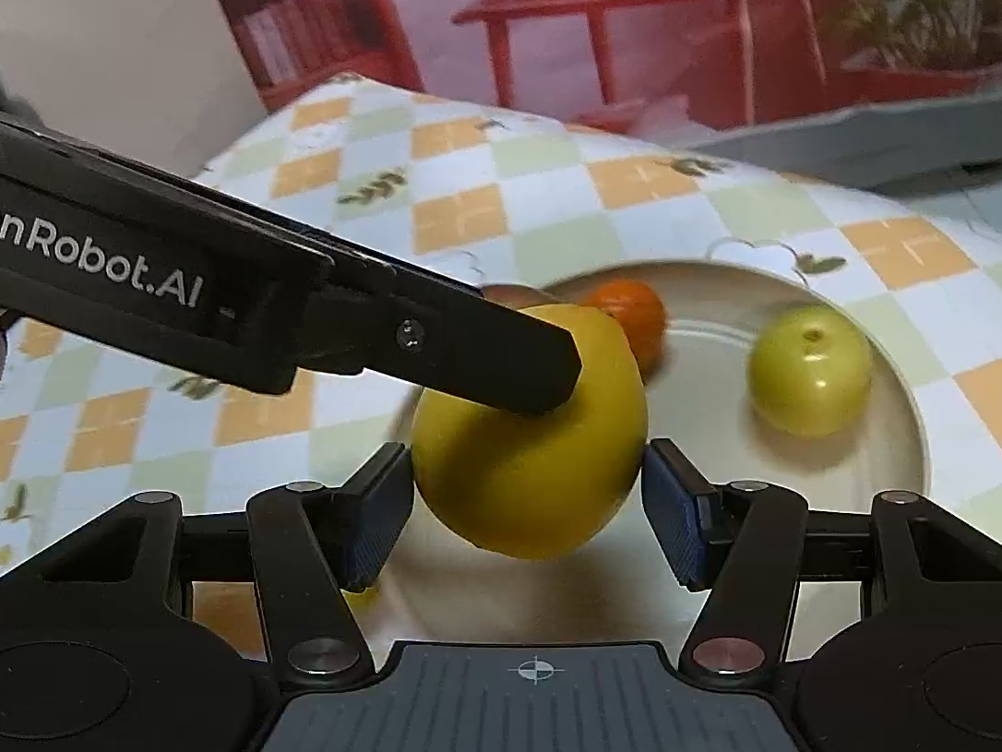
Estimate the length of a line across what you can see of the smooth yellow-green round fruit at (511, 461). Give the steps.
True span ≈ 5.3 cm
Endpoints: (440, 520), (635, 360)
Apparent span = √((635 - 440)² + (520 - 360)²) = 252 px
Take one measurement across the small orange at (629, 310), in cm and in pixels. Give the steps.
True span ≈ 3.5 cm
Endpoints: (606, 282), (662, 349)
Apparent span = √((662 - 606)² + (349 - 282)²) = 87 px
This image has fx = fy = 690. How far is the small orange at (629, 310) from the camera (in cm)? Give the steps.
Distance = focal length × true span / apparent span = 690 × 3.5 / 87 = 27.8 cm
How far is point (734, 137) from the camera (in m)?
0.932
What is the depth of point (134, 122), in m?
1.149
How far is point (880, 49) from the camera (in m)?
0.841
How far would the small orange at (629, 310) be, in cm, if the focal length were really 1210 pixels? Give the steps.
Distance = focal length × true span / apparent span = 1210 × 3.5 / 87 = 48.7 cm
